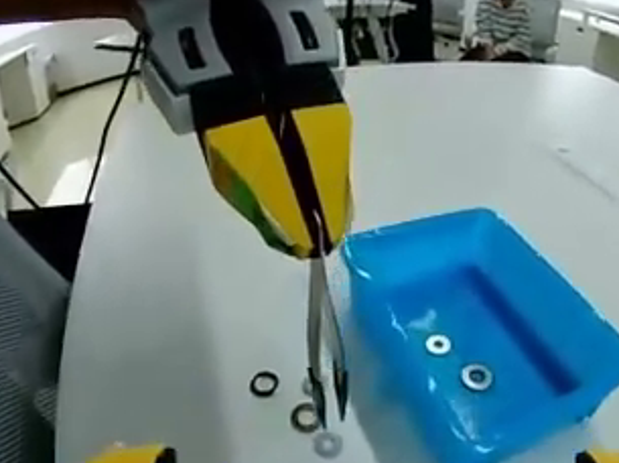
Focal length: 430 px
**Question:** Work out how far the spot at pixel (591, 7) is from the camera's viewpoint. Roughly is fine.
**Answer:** 149 inches

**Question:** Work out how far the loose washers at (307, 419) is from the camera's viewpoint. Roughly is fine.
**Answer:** 9 inches

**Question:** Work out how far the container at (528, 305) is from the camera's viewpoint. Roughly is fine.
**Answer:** 10 inches

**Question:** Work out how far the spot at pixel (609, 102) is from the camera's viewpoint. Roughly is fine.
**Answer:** 29 inches

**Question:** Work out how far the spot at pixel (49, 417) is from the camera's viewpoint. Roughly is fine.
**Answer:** 10 inches

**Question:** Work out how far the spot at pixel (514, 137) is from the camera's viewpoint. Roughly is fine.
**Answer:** 21 inches

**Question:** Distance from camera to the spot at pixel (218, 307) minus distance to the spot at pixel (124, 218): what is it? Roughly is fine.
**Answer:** -5 inches

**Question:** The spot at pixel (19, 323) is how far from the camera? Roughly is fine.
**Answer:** 11 inches

